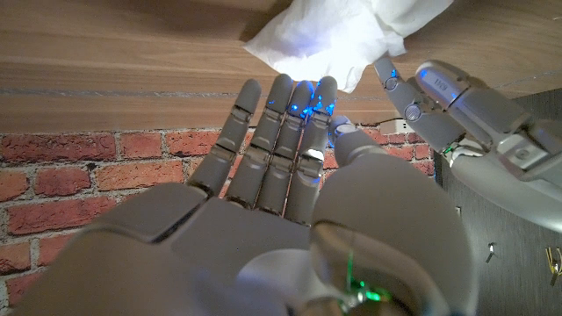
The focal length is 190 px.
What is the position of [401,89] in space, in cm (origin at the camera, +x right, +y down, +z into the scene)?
(10.4, -6.2, 17.3)

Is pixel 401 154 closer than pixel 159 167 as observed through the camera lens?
No

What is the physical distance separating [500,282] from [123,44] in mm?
1336

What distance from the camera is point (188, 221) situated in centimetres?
6.3

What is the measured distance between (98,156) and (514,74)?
83.7 centimetres

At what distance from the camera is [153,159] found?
1.600 feet

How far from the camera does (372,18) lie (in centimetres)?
13.6

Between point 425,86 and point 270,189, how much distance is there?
118mm

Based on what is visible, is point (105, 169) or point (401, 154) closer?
point (105, 169)

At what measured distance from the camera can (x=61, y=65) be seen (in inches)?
7.00

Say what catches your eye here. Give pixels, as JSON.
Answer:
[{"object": "tissue", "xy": [325, 39]}]

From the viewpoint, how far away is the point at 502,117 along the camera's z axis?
0.100 m

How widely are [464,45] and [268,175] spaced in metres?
0.260

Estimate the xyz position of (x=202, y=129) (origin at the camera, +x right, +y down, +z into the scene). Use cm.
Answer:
(-22.1, -8.8, 52.4)

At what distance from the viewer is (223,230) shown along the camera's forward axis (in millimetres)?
64

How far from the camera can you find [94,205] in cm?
45.0

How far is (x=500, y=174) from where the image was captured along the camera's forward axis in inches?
4.96

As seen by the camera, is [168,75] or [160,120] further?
[160,120]
